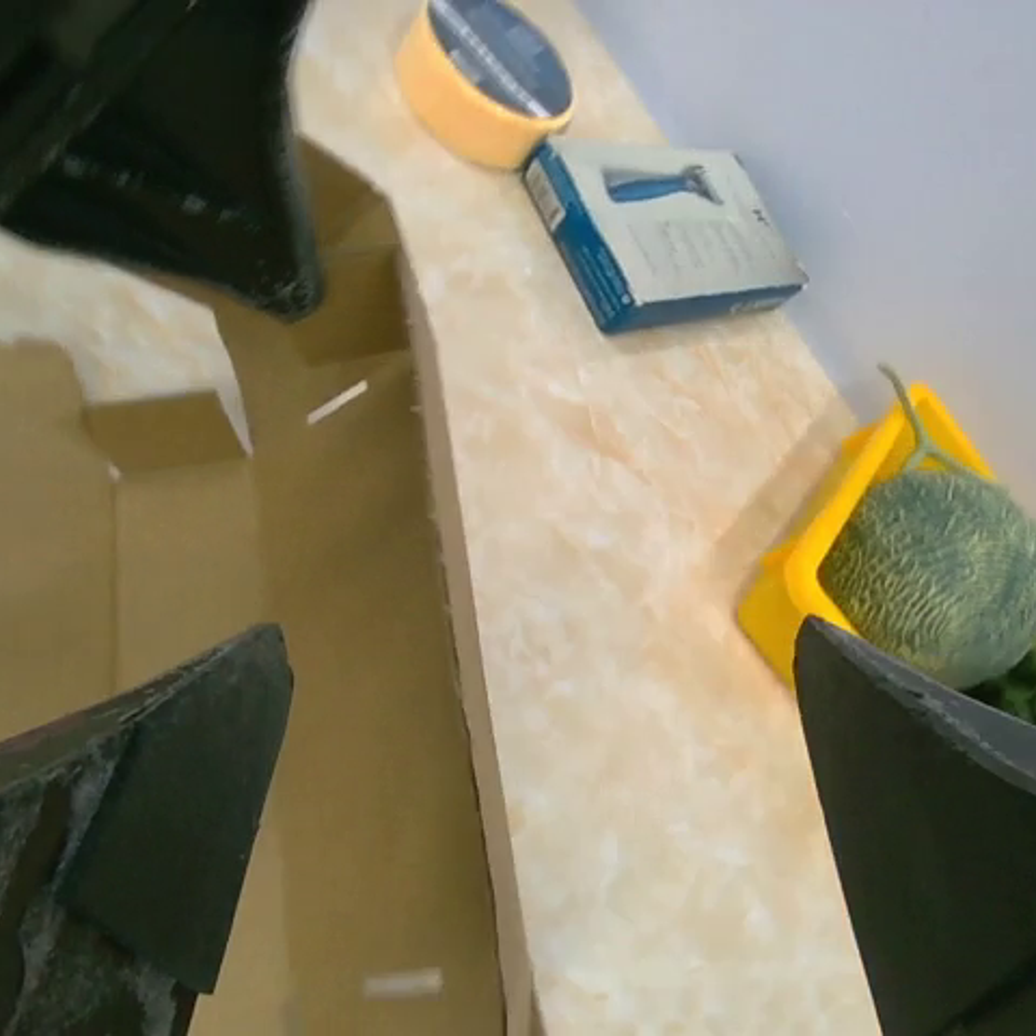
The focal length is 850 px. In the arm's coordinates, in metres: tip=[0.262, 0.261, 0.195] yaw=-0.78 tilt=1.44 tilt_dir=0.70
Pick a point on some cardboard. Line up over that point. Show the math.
Cardboard: pixel (74, 544)
Going straight down, the gripper lands at: (233, 815)
Gap right in the picture ≈ -0.068 m
Gap up in the picture ≈ 0.077 m
Picture right, in the arm's axes = (cos(yaw), sin(yaw)) = (cos(-0.78), sin(-0.78)) = (0.711, -0.703)
Picture up, in the arm's axes = (-sin(yaw), cos(yaw)) = (0.703, 0.711)
Move = gap right × picture right + gap up × picture up = -0.068 × (0.711, -0.703) + 0.077 × (0.703, 0.711) = (0.006, 0.103) m
Target = tip + move = (0.262, 0.261) + (0.006, 0.103) = (0.268, 0.364) m
Length of the move = √(0.006² + 0.103²) = 0.103 m
Lined up to begin with (within 0.02 m)? 0.103 ≥ 0.02, so no
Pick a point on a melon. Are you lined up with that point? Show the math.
Melon: pixel (937, 570)
Going straight down, the gripper lands at: (233, 815)
Gap right in the picture ≈ 0.286 m
Gap up in the picture ≈ 0.133 m
Picture right, in the arm's axes = (cos(yaw), sin(yaw)) = (cos(-0.78), sin(-0.78)) = (0.711, -0.703)
Picture up, in the arm's axes = (-sin(yaw), cos(yaw)) = (0.703, 0.711)
Move = gap right × picture right + gap up × picture up = 0.286 × (0.711, -0.703) + 0.133 × (0.703, 0.711) = (0.297, -0.106) m
Target = tip + move = (0.262, 0.261) + (0.297, -0.106) = (0.559, 0.155) m
Length of the move = √(0.297² + (-0.106)²) = 0.315 m
Lined up (within 0.02 m)? 0.315 ≥ 0.02, so no
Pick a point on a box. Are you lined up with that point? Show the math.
Box: pixel (663, 236)
Going straight down, the gripper lands at: (233, 815)
Gap right in the picture ≈ 0.170 m
Gap up in the picture ≈ 0.344 m
Picture right, in the arm's axes = (cos(yaw), sin(yaw)) = (cos(-0.78), sin(-0.78)) = (0.711, -0.703)
Picture up, in the arm's axes = (-sin(yaw), cos(yaw)) = (0.703, 0.711)
Move = gap right × picture right + gap up × picture up = 0.170 × (0.711, -0.703) + 0.344 × (0.703, 0.711) = (0.363, 0.125) m
Target = tip + move = (0.262, 0.261) + (0.363, 0.125) = (0.625, 0.386) m
Length of the move = √(0.363² + 0.125²) = 0.384 m
Lined up (within 0.02 m)? 0.384 ≥ 0.02, so no
